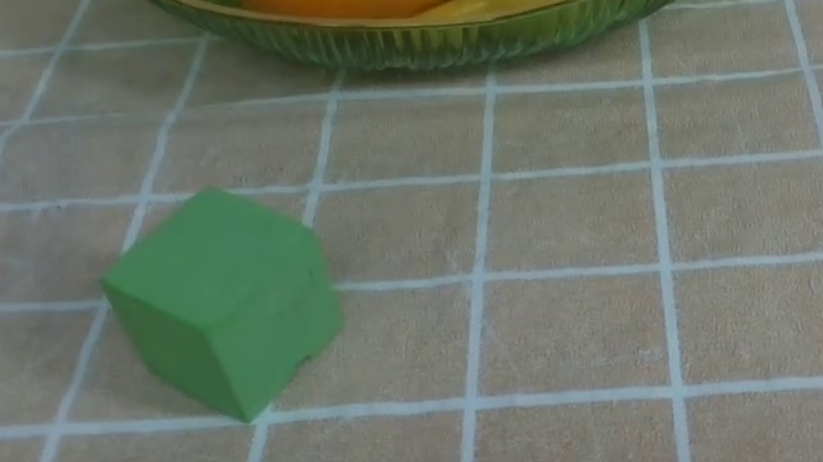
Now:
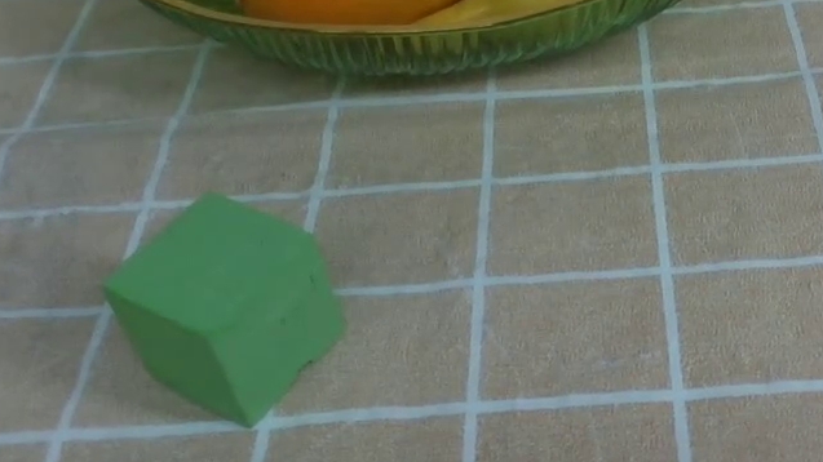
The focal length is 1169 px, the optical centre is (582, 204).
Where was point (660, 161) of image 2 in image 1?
[660, 157]
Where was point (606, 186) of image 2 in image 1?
[606, 182]
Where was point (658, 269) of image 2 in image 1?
[657, 265]
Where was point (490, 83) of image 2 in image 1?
[489, 78]
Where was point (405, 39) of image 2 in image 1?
[404, 33]
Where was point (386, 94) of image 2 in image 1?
[386, 89]
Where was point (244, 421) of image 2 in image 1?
[242, 416]
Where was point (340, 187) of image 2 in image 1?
[338, 182]
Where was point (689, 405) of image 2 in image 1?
[688, 402]
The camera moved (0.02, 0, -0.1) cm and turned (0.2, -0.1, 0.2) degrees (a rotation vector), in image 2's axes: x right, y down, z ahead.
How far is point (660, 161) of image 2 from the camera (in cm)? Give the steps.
In image 1: (660, 157)
Lens distortion: small
With the camera's turn undone = (660, 157) rotated by (-0.2, 0.1, -0.2) degrees = (662, 161)
Disparity in x = 662 - 660 = 2 px, too small to triangulate
Estimated depth: about 32.6 cm
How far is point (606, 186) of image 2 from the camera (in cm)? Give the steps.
In image 1: (606, 182)
Lens distortion: small
With the camera's turn undone = (606, 182) rotated by (-0.2, 0.1, -0.2) degrees = (608, 186)
Disparity in x = 608 - 606 = 2 px, too small to triangulate
Estimated depth: about 32.0 cm
